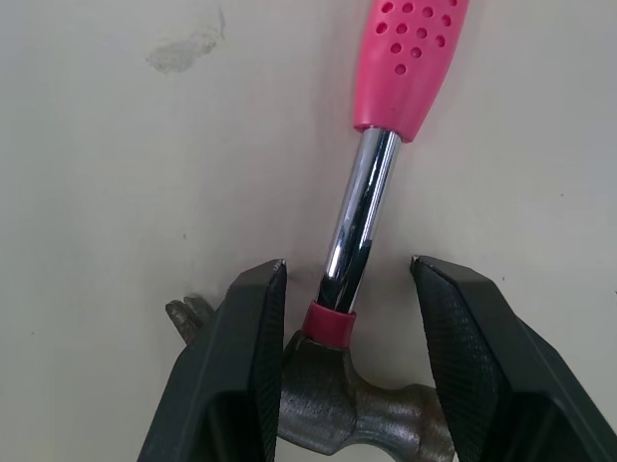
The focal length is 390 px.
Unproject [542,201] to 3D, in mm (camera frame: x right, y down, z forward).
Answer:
(60, -8, 100)

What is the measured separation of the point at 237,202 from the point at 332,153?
0.091 feet

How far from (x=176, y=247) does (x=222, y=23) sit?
0.061 metres

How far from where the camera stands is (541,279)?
0.101 m

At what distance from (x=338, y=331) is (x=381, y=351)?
0.066 feet

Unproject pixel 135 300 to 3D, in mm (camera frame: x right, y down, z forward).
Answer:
(-47, 19, 105)

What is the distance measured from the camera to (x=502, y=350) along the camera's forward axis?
6.0 centimetres

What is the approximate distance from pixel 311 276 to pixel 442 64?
6.1cm

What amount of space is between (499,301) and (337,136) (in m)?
0.055

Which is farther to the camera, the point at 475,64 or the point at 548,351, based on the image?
the point at 475,64

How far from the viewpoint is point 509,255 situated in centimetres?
10.0

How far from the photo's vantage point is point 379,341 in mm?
103

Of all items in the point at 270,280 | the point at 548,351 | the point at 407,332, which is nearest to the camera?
the point at 548,351

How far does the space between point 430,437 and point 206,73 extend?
4.14 inches

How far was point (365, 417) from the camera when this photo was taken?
0.088 meters

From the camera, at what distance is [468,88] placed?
3.85 inches

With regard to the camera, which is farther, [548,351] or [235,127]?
[235,127]

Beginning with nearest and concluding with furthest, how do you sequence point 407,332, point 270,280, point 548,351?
1. point 548,351
2. point 270,280
3. point 407,332

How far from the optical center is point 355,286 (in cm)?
9.1

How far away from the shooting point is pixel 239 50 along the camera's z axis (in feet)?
0.338

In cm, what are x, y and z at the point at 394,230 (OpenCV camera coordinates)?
(2.2, 0.0, 10.1)

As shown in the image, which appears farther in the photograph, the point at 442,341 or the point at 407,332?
the point at 407,332

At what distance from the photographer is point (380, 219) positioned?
0.330 ft
